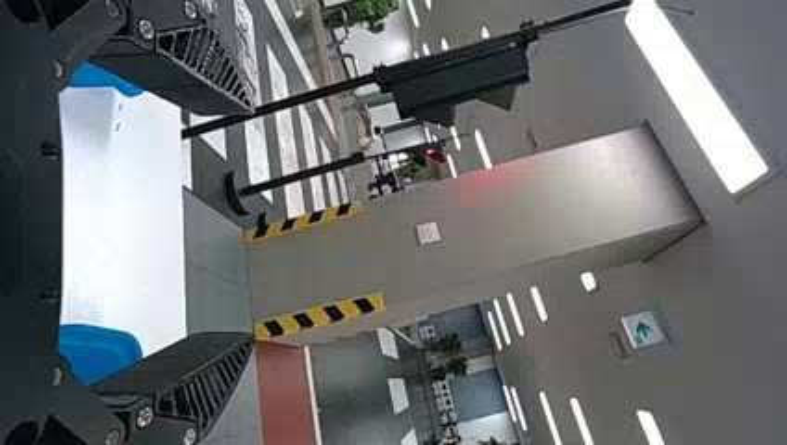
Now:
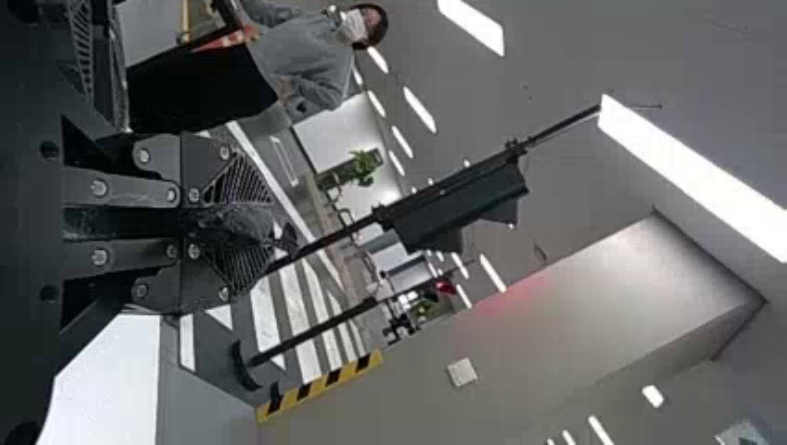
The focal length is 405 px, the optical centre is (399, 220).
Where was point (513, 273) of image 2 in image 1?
[503, 153]
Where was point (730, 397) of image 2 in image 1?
[646, 293]
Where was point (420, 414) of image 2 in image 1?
[385, 260]
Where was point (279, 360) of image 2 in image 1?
[268, 194]
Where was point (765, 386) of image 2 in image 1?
[675, 288]
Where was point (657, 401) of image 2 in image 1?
[590, 286]
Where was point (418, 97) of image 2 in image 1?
out of view
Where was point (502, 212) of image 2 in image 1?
[499, 96]
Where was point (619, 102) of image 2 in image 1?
[651, 1]
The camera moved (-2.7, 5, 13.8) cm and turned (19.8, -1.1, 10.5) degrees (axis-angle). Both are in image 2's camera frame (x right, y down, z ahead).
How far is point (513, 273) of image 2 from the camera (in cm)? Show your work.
Match in image 1: (503, 153)
Lens distortion: small
With the camera's turn undone = (503, 153) rotated by (-19.8, 1.1, -10.5) degrees = (510, 275)
Disparity in x = 510 - 513 = -3 px, too small to triangulate
Depth ≈ 597.6 cm
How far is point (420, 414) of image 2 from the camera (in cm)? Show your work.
Match in image 1: (385, 260)
Lens distortion: small
With the camera's turn undone = (385, 260) rotated by (-19.8, 1.1, -10.5) degrees = (414, 413)
Disparity in x = 414 - 420 = -6 px, too small to triangulate
Depth ≈ 209.1 cm
